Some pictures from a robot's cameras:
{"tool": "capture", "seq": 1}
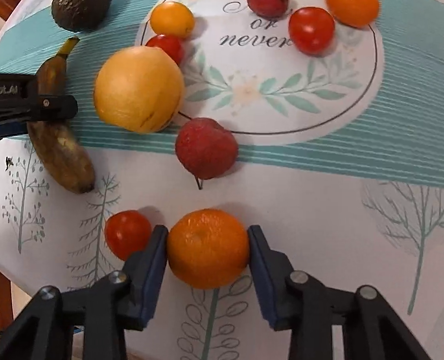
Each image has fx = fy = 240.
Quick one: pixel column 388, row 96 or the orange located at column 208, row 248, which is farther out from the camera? pixel column 388, row 96
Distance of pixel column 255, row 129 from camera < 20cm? yep
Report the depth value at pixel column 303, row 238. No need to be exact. 13cm
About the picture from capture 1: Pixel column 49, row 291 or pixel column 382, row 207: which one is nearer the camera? pixel column 49, row 291
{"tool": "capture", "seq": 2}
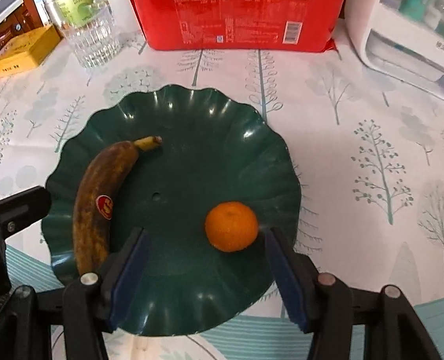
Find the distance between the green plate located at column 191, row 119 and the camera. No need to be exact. 24cm
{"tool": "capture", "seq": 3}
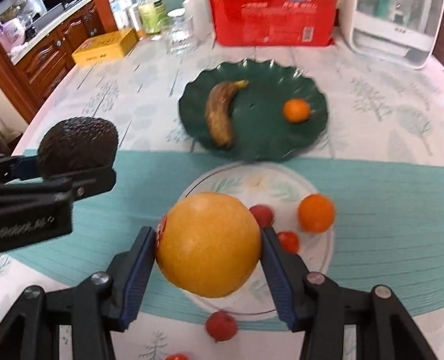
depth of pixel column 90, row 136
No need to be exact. 15cm
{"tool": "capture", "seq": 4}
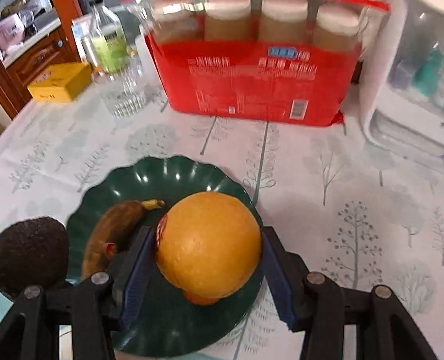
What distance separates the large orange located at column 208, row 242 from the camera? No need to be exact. 10cm
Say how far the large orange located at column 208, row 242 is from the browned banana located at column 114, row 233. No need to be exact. 18cm
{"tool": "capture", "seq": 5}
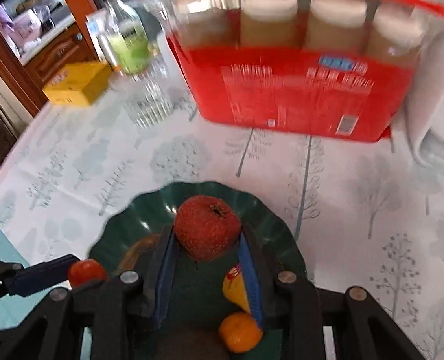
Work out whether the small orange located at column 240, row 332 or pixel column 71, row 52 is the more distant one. pixel column 71, row 52
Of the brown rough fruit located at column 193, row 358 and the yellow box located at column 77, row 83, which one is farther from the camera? the yellow box
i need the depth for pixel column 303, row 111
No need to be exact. 27cm
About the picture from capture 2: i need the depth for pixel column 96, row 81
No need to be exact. 30cm
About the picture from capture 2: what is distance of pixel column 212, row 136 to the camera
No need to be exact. 24cm
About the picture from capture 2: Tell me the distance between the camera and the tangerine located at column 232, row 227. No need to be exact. 17cm
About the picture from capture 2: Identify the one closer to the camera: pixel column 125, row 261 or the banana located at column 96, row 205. pixel column 125, row 261
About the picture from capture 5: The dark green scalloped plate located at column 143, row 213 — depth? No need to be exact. 27cm
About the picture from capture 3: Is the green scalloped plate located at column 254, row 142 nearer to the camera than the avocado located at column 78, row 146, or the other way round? the avocado
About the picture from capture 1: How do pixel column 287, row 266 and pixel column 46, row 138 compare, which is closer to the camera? pixel column 287, row 266
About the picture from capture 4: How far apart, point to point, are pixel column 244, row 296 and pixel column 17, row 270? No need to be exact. 19cm
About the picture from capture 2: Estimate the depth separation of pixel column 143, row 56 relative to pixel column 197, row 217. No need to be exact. 11cm
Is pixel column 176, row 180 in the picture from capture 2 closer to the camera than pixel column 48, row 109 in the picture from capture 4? yep
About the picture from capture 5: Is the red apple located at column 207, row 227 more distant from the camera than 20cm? nope
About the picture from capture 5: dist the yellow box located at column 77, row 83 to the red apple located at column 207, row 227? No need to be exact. 49cm
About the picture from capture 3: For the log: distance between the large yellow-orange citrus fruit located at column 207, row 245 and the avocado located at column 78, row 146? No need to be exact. 11cm
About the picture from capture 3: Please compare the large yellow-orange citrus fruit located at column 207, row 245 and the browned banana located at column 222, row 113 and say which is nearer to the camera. the large yellow-orange citrus fruit
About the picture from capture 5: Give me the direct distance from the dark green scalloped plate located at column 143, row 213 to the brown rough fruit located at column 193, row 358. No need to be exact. 18cm
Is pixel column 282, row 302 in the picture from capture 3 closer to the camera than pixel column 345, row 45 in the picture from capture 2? yep
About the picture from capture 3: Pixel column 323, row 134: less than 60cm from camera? yep
